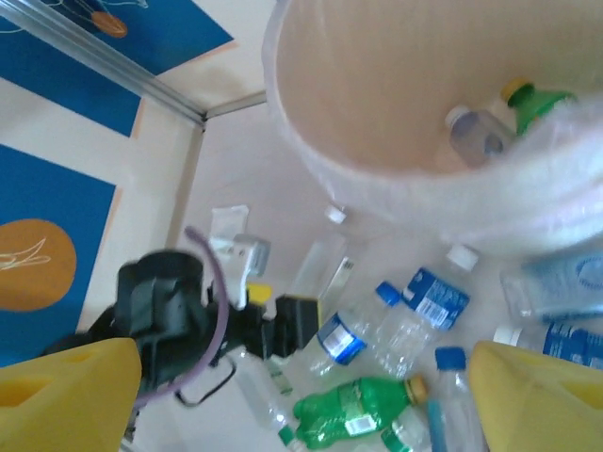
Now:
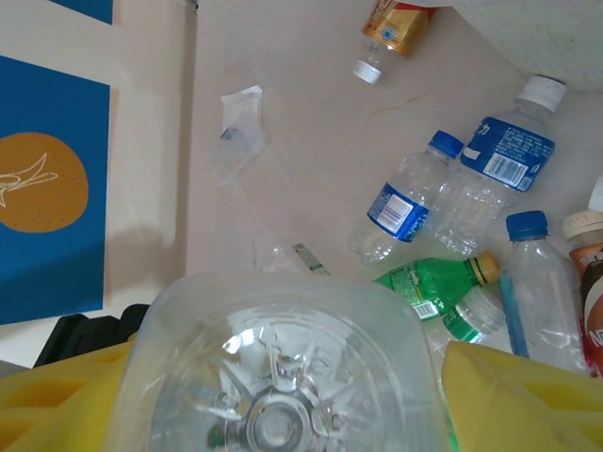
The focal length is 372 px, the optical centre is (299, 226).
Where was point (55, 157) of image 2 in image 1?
[52, 242]
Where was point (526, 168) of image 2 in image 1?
[447, 312]
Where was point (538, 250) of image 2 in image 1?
[458, 381]
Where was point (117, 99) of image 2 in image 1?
[119, 197]
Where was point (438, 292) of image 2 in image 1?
[377, 407]
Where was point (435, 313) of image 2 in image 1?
[373, 427]
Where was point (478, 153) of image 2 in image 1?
[413, 295]
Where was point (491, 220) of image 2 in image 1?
[420, 350]
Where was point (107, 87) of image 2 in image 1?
[114, 186]
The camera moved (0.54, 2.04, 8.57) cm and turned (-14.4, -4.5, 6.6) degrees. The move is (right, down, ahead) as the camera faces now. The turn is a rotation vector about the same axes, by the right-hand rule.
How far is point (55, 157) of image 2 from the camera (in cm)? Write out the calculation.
Same point in image 1: (52, 242)
Lens distortion: small
Without the rotation = (52, 242) rotated by (14.4, 4.5, -6.6) degrees = (88, 175)
Parallax in x = 88 - 55 = 33 px
Pixels from centre = 88 - 299 = -211 px
Depth = (focal length · move right - pixels from centre · move ahead) / parallax = (372 · 0.54 - (-211) · 8.57) / 33 = (200.88 - (-1808.27)) / 33 = 2009.15 / 33 = 60.9 cm
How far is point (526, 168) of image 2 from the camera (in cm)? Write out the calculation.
Same point in image 1: (447, 312)
Lens distortion: small
Without the rotation = (447, 312) rotated by (14.4, 4.5, -6.6) degrees = (482, 199)
Parallax in x = 482 - 526 = -44 px
Pixels from centre = 482 - 299 = 183 px
Depth = (focal length · move right - pixels from centre · move ahead) / parallax = (372 · 0.54 - 183 · 8.57) / (-44) = (200.88 - 1568.31) / (-44) = -1367.43 / (-44) = 31.1 cm
